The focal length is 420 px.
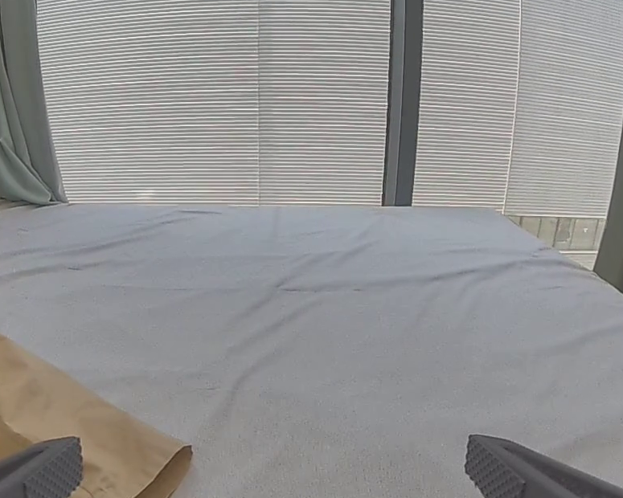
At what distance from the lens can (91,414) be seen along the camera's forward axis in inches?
15.74

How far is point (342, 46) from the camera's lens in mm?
1424

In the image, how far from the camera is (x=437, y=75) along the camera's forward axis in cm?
138.5

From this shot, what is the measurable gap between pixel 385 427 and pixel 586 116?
158.0cm

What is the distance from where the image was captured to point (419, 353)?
62.0 centimetres

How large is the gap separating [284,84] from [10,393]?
134.3 centimetres

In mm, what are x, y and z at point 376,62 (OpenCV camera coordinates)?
(249, -687, 1457)

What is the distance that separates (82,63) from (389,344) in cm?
144.5

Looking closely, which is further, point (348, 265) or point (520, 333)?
point (348, 265)

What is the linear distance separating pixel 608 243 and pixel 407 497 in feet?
5.25

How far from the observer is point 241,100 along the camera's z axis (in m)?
1.45

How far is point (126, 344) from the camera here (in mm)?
600

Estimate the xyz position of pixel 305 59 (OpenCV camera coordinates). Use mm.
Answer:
(-16, -685, 1428)

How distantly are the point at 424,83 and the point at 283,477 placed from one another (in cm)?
135.5

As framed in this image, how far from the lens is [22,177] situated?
4.212ft

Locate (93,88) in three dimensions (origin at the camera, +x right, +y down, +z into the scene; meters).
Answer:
(-0.803, -0.596, 1.357)

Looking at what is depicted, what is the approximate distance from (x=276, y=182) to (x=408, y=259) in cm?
73.1

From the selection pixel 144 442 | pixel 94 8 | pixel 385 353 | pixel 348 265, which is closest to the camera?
pixel 144 442

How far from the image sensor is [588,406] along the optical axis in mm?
491

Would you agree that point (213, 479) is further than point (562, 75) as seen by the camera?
No

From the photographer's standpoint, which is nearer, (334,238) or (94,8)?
(334,238)

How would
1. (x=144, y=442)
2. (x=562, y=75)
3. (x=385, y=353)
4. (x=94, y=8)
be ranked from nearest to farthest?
(x=144, y=442) → (x=385, y=353) → (x=94, y=8) → (x=562, y=75)

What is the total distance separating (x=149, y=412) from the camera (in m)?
0.47
